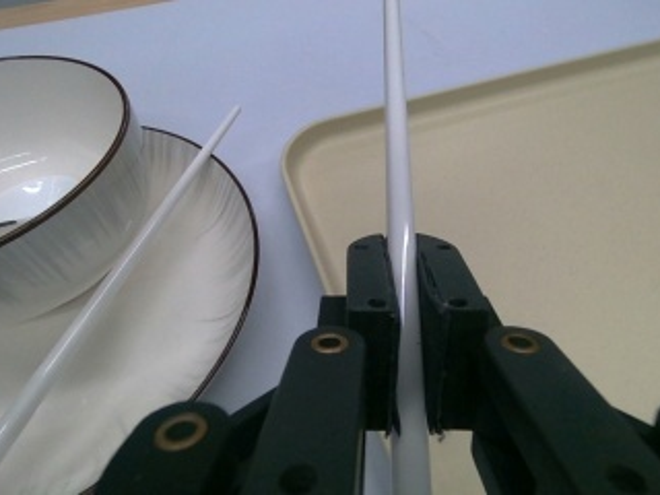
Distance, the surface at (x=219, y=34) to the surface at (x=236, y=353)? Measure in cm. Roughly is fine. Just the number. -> 26
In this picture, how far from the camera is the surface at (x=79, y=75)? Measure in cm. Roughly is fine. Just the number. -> 19
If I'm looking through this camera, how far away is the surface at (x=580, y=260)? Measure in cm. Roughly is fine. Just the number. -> 20
